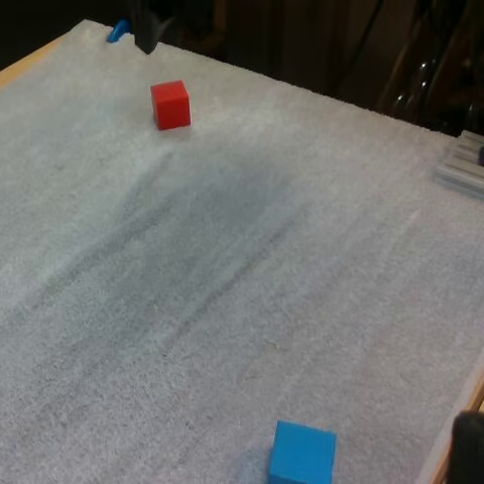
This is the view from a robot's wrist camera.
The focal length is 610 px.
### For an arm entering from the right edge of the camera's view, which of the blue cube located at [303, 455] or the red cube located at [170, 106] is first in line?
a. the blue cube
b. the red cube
a

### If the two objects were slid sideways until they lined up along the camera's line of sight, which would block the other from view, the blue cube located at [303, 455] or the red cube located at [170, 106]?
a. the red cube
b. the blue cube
b

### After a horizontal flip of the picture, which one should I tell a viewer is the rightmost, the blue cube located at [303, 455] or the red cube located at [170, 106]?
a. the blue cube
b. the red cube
b

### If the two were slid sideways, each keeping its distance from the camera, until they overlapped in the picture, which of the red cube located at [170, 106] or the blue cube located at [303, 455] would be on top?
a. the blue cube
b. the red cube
a

